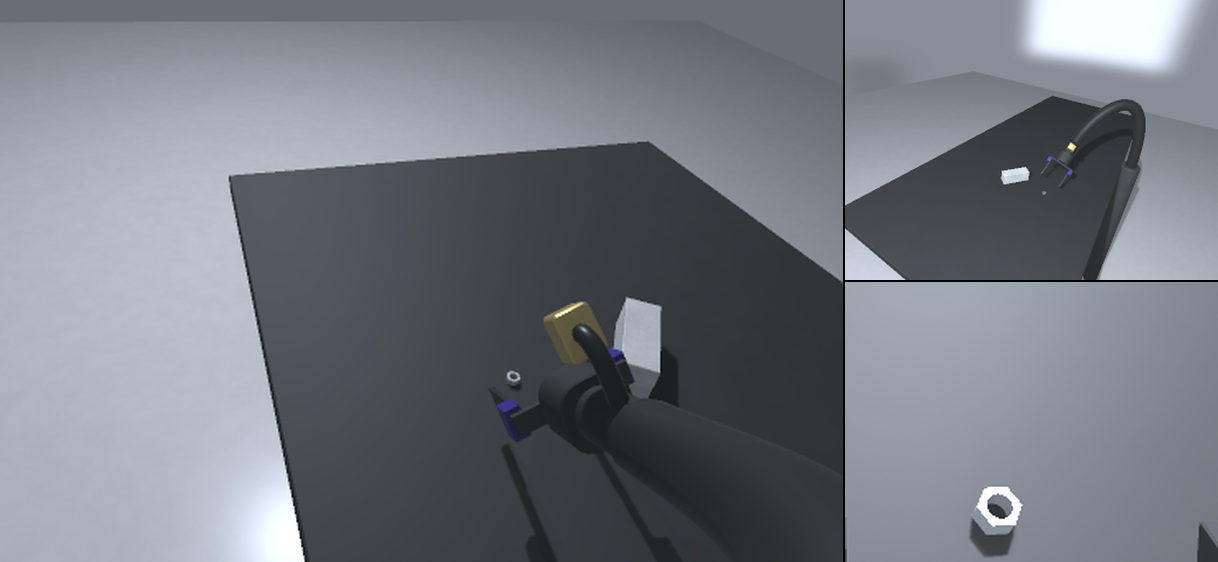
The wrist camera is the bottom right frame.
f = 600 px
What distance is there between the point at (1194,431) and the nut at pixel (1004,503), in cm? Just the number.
9.6
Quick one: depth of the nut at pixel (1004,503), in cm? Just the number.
19.7
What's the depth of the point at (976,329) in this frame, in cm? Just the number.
24.3
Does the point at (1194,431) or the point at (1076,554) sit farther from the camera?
point at (1194,431)
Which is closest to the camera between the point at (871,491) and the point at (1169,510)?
point at (871,491)
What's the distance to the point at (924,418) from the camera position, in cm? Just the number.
20.9
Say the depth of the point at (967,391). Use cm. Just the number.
22.3
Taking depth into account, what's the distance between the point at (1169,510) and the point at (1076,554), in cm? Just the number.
4.4
